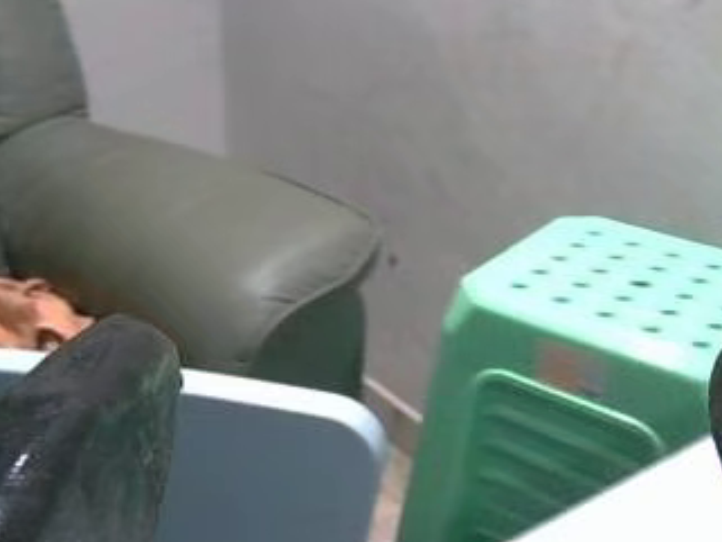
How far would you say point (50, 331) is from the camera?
89.2 centimetres

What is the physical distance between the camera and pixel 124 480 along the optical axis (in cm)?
8.0

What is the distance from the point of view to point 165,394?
9.6cm

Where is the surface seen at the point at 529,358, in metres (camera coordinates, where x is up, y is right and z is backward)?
(-0.071, 0.136, -0.728)

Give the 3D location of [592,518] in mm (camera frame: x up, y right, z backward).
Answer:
(-76, 71, -272)

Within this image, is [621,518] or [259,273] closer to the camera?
[621,518]

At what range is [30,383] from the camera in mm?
79

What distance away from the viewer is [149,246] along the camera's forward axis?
0.918 metres

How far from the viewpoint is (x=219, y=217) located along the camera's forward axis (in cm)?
92.3

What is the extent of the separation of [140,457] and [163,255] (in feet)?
2.749

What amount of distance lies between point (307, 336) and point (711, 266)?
378 millimetres

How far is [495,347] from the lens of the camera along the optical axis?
2.442 ft

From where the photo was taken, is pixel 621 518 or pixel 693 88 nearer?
pixel 621 518

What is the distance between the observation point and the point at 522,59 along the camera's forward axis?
1087 mm

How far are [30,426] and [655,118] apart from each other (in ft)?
3.171

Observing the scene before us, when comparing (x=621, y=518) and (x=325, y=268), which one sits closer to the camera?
(x=621, y=518)

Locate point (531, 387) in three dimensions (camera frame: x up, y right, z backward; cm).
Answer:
(-9.5, 13.8, -72.8)

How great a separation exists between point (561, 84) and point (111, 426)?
102.9 cm

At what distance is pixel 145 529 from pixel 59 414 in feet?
0.071

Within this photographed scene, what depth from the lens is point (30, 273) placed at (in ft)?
3.518

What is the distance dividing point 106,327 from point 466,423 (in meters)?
0.702
